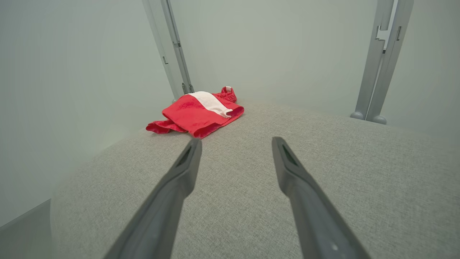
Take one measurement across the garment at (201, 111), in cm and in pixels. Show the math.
True size ≈ 20.6 cm
Edge pixels: (163, 133), (234, 93)
Apparent size = √((234 − 163)² + (133 − 93)²) = 81 px
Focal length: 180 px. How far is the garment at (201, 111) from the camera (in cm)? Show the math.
Distance from the camera = focal length × true size / apparent size = 180 × 20.6 / 81 = 45.8 cm
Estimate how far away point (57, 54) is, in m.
0.592
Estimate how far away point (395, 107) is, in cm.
52.1
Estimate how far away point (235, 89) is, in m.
0.942
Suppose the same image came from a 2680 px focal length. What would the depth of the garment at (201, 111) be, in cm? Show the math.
Distance from the camera = focal length × true size / apparent size = 2680 × 20.6 / 81 = 681.6 cm
